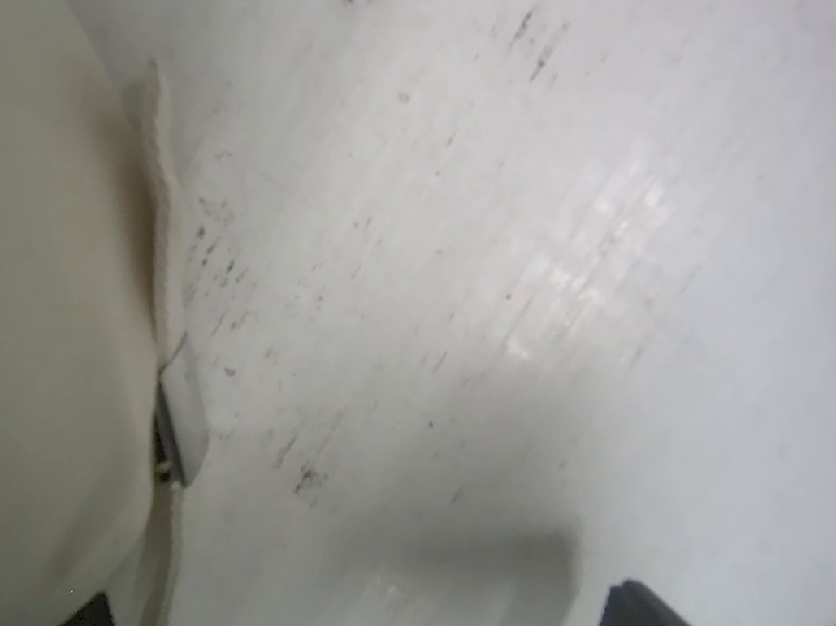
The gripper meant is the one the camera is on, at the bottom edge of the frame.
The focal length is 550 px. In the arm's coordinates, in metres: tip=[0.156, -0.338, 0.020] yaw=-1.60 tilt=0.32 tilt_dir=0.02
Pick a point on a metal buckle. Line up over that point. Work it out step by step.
Metal buckle: at (179, 410)
Going straight down, the gripper lands at: (360, 568)
Gap right in the image ≈ -0.033 m
Gap up in the image ≈ 0.031 m
Image right, in the arm's axes = (cos(yaw), sin(yaw)) = (cos(-1.60), sin(-1.60)) = (-0.029, -1.000)
Image up, in the arm's axes = (-sin(yaw), cos(yaw)) = (1.000, -0.029)
Move = gap right × image right + gap up × image up = -0.033 × (-0.029, -1.000) + 0.031 × (1.000, -0.029) = (0.032, 0.032) m
New position = tip + move = (0.156, -0.338) + (0.032, 0.032) = (0.188, -0.306) m
Distance to move = √(0.032² + 0.032²) = 0.045 m
Lined up before the move (within 0.02 m)? 0.045 ≥ 0.02, so no
